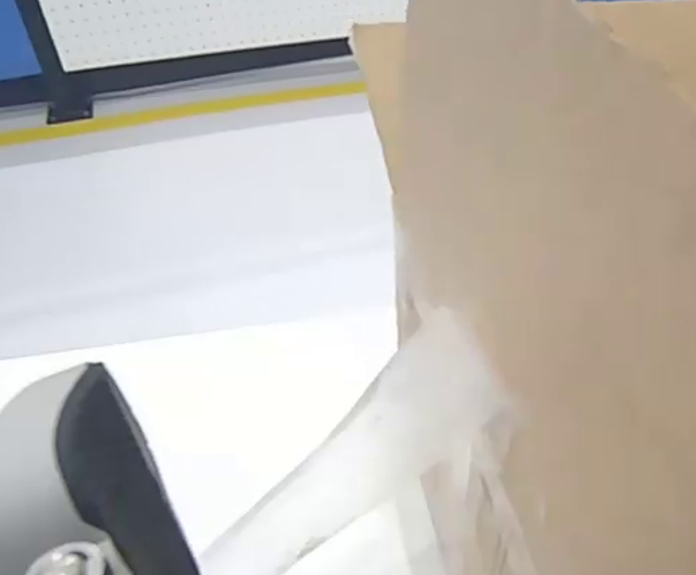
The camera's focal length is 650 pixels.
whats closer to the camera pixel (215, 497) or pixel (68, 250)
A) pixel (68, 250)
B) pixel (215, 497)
B) pixel (215, 497)
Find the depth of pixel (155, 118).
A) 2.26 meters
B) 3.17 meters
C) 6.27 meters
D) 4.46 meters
A) 2.26 meters
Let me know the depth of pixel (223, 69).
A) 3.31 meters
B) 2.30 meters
B) 2.30 meters
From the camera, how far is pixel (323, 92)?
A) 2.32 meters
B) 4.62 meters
A) 2.32 meters
